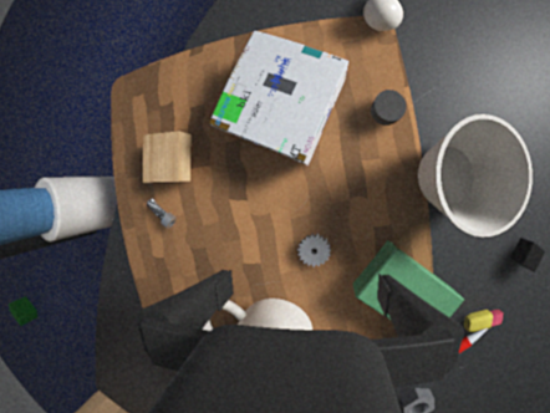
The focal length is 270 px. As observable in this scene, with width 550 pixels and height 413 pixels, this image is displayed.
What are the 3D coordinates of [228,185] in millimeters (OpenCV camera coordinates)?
(-45, -19, 260)

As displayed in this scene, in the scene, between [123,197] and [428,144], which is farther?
[123,197]

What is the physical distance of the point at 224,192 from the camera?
0.857 feet

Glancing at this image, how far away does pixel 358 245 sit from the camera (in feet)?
0.796

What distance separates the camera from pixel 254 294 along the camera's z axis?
0.267 metres

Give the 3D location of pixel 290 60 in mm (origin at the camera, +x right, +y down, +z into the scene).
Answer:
(9, -116, 193)

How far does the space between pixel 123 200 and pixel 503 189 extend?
387mm

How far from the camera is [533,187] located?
7.87 inches

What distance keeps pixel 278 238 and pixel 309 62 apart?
0.159 m

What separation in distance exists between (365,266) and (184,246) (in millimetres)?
185

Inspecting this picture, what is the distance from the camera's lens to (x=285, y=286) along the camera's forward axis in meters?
0.260

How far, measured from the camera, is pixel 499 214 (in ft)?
0.526

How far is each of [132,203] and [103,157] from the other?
4.331 feet

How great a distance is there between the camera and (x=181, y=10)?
113.8 centimetres

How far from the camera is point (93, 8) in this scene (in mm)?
1260

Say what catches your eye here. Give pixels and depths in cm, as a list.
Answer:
- cup [478,176]: 20.2 cm
- block [408,278]: 20.4 cm
- cap [388,107]: 20.4 cm
- box [280,96]: 19.8 cm
- plug [482,320]: 21.0 cm
- gear [314,244]: 23.9 cm
